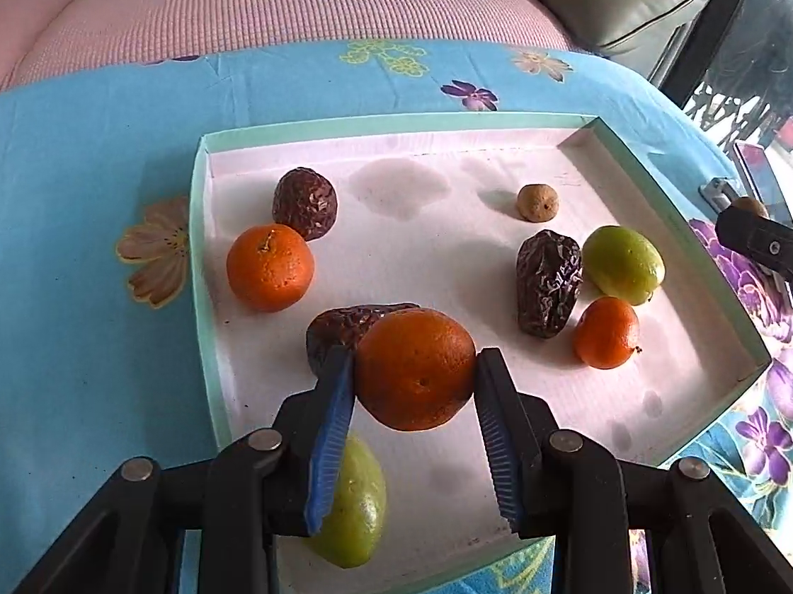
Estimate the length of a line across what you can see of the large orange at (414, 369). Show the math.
Physical span: about 3.4 cm
Opposite edges: (414, 308), (414, 430)
Span in pixels = 430 - 308 = 122 px
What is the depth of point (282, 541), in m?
0.129
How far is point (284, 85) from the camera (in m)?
0.300
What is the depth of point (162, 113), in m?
0.260
